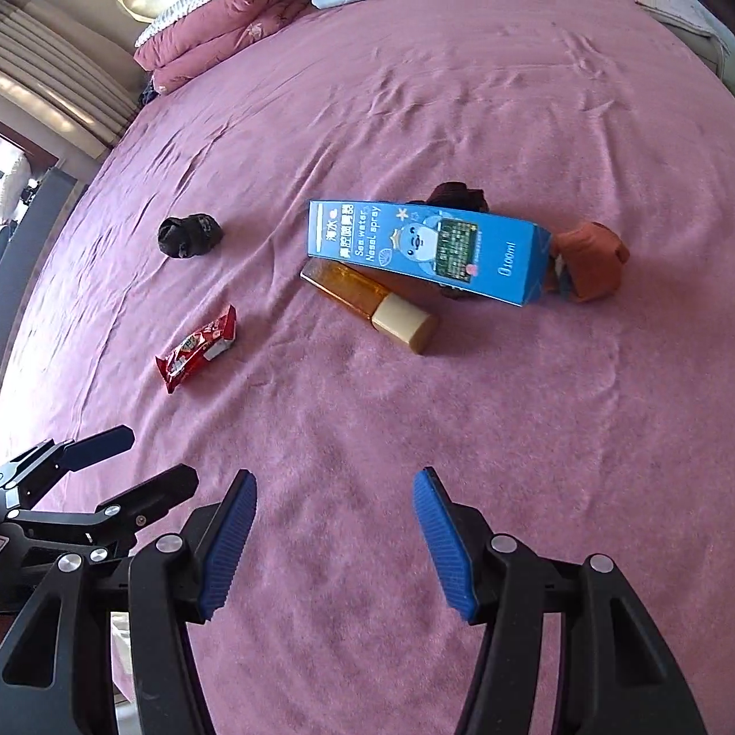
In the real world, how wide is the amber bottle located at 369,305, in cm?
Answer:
2.8cm
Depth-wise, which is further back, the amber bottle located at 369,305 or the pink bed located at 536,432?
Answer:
the amber bottle
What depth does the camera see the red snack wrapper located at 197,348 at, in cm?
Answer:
32.7cm
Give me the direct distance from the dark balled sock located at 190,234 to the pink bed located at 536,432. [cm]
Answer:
39.4cm
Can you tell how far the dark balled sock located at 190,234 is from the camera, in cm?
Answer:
35.9cm
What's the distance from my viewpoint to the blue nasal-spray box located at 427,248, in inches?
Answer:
7.7in
